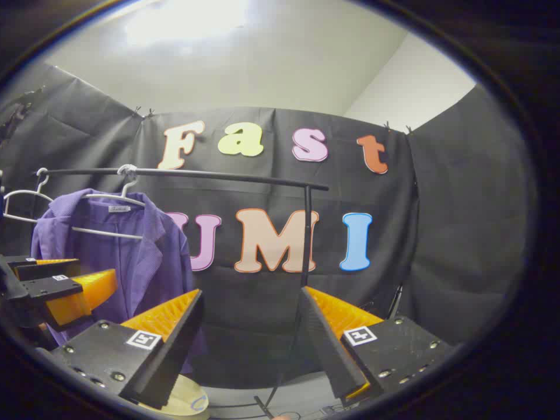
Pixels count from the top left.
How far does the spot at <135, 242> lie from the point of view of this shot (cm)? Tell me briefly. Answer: Maybe 34.7 cm.
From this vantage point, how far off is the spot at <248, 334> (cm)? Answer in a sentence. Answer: I'd say 68.6 cm.
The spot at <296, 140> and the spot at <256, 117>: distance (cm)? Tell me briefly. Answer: Around 29.8 cm, point to point.
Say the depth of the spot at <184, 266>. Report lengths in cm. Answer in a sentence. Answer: That's 45.3 cm.
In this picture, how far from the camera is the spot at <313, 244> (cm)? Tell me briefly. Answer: Roughly 81.0 cm from the viewpoint.
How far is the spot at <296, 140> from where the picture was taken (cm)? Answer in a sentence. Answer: It's 94.0 cm away.
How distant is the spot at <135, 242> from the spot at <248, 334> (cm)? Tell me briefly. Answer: Estimated: 70.5 cm.
